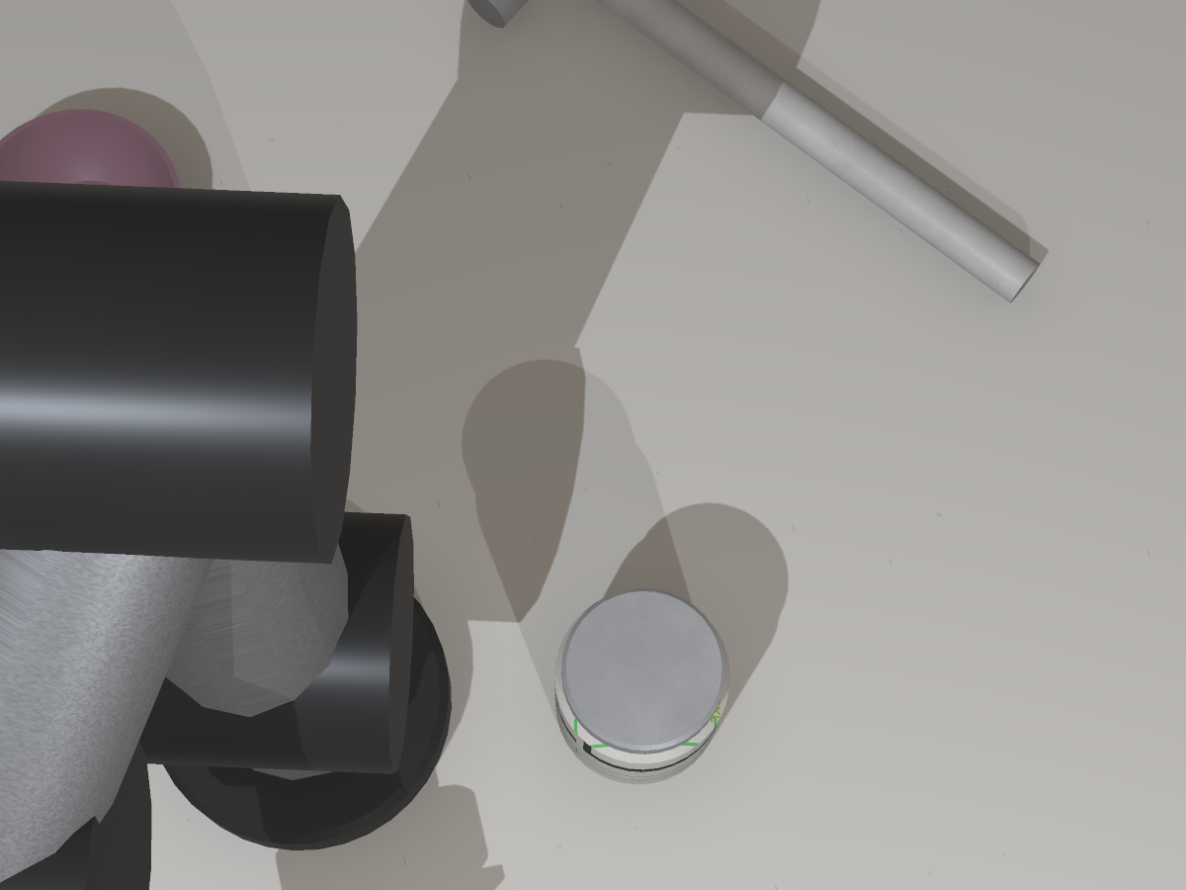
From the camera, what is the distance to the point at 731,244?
1135 millimetres

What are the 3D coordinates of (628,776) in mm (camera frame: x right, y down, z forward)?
(17, 156, 1026)

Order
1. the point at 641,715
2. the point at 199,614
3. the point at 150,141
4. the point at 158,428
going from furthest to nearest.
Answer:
the point at 150,141 → the point at 641,715 → the point at 199,614 → the point at 158,428

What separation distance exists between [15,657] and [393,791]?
15.57 inches

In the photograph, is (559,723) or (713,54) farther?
(713,54)

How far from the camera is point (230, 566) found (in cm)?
69.2

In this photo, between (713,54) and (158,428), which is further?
(713,54)

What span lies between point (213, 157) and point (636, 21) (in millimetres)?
234

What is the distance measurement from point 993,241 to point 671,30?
0.20m

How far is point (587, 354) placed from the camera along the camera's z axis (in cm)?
111.7

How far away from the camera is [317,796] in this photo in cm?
101.7

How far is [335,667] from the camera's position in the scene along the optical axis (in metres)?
0.85

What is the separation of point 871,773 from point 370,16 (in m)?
0.48

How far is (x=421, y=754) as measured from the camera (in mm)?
1023

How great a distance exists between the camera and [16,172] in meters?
1.12

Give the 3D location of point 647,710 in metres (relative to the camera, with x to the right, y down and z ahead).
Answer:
(0.024, 0.118, 0.969)

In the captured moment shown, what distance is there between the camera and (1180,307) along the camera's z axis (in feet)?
3.70
